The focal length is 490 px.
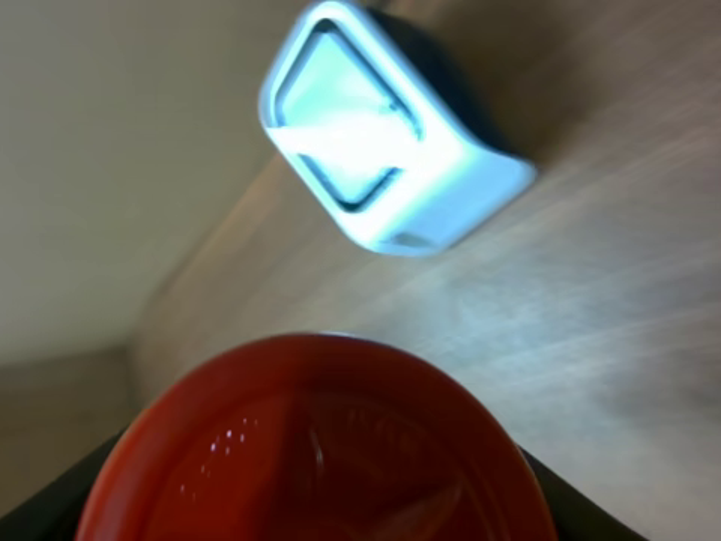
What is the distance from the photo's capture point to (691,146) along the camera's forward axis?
206mm

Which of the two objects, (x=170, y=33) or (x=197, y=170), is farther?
(x=197, y=170)

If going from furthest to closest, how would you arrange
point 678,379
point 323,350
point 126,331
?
point 126,331
point 678,379
point 323,350

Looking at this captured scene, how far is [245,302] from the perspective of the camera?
50.2 cm

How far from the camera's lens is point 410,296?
32.7cm

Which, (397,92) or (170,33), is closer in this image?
(397,92)

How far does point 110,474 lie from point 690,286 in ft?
0.740

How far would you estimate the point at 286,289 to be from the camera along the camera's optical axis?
17.28 inches

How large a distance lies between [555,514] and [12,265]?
559mm

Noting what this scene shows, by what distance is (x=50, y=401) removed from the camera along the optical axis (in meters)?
0.828

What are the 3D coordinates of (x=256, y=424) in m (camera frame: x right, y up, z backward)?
(-0.015, -0.022, -0.068)

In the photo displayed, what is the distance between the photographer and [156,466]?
0.063 m

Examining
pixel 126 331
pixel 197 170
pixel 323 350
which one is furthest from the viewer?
pixel 126 331

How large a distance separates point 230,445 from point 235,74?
31.8 centimetres

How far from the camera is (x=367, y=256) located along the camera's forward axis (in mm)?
355

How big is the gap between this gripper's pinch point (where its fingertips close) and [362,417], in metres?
0.030

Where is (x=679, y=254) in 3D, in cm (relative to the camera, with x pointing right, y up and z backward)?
(13.1, 0.6, -21.3)

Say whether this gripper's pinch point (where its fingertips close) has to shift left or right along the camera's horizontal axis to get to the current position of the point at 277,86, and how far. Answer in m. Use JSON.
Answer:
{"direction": "left", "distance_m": 0.037}

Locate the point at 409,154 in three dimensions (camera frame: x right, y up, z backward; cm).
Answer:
(2.2, 5.5, -23.2)

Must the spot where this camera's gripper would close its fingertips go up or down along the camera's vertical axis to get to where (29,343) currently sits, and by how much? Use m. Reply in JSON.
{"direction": "down", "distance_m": 0.080}

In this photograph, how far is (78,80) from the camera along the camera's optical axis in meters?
0.284

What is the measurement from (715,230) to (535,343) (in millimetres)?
95

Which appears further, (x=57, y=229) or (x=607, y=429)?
(x=57, y=229)

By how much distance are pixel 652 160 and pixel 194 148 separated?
1.057 ft

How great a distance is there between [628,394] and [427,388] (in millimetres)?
200

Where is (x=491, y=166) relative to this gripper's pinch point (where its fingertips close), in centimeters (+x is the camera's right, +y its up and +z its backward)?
(7.0, 8.3, -13.8)

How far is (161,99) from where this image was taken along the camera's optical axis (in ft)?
1.078
